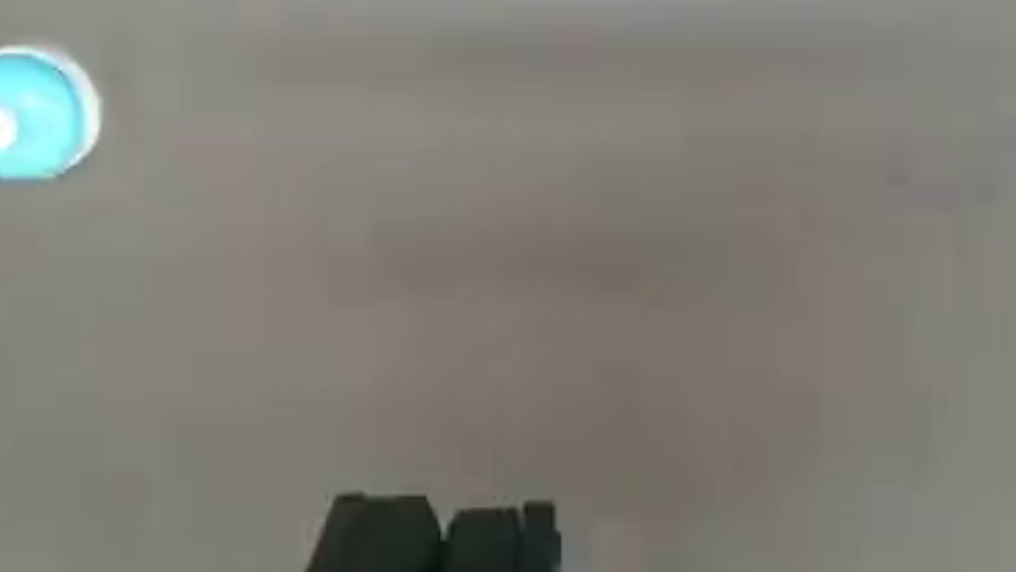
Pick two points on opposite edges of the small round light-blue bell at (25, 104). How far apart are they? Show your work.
Physical size ≈ 6.3 cm
Endpoints: (25, 46), (25, 180)
Apparent size = 180 - 46 = 134 px
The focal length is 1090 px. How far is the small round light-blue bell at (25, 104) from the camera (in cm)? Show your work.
Distance from the camera = focal length * physical size / apparent size = 1090 * 6.3 / 134 = 51.2 cm
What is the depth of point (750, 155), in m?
0.52
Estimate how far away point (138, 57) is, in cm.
51.0
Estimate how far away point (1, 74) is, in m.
0.49
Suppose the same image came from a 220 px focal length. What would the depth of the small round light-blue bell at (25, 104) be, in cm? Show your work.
Distance from the camera = focal length * physical size / apparent size = 220 * 6.3 / 134 = 10.3 cm
